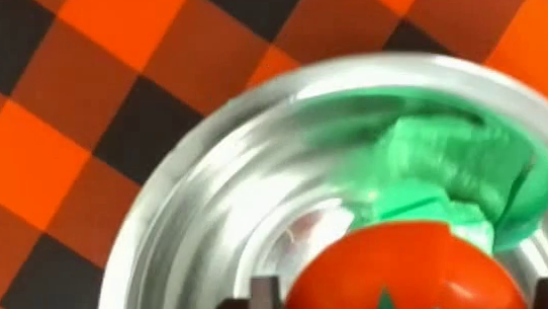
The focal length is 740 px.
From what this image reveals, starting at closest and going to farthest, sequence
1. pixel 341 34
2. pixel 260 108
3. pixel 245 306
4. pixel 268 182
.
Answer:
1. pixel 245 306
2. pixel 260 108
3. pixel 268 182
4. pixel 341 34

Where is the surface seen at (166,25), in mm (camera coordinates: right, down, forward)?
(-46, -55, 327)

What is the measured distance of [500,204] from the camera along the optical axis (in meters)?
0.292

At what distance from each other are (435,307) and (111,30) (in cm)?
21.9

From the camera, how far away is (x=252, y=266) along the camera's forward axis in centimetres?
31.6

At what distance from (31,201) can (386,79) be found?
173 mm

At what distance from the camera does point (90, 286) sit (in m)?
0.336

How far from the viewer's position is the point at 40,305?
33.6 cm

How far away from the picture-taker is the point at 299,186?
308 millimetres

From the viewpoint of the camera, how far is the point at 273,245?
0.317m

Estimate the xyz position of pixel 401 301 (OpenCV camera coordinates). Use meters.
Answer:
(0.027, 0.031, 0.152)

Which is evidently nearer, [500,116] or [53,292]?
[500,116]

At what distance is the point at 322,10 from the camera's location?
0.329m

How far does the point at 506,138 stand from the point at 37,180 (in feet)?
0.652

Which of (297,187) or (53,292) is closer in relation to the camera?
(297,187)

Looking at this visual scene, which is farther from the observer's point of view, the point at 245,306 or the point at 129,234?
the point at 129,234

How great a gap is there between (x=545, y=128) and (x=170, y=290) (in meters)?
0.148

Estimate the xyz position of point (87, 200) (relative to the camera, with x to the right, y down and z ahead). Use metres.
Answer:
(-0.084, 0.021, 0.332)

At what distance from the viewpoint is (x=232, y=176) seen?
28.0 centimetres

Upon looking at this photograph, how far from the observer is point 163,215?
25.6cm

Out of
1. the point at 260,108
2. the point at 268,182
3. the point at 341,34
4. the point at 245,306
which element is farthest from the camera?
the point at 341,34

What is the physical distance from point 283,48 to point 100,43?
0.258 ft

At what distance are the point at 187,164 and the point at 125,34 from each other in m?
0.097
